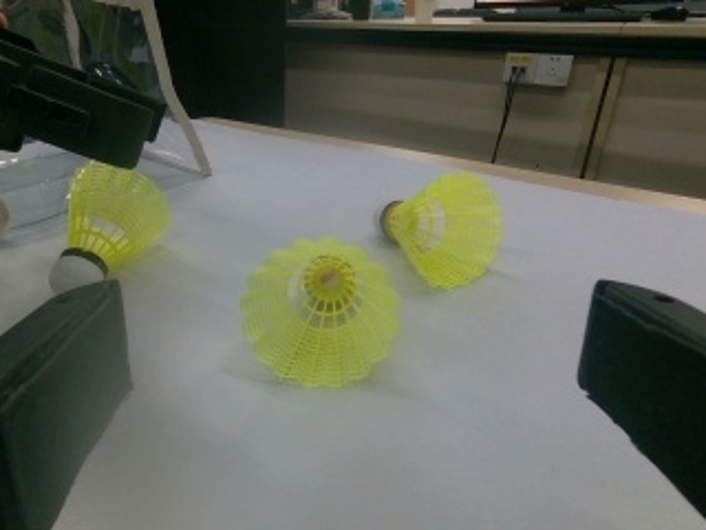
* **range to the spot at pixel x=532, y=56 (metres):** 1.37
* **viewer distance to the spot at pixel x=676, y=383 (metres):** 0.07
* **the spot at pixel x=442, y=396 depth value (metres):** 0.20
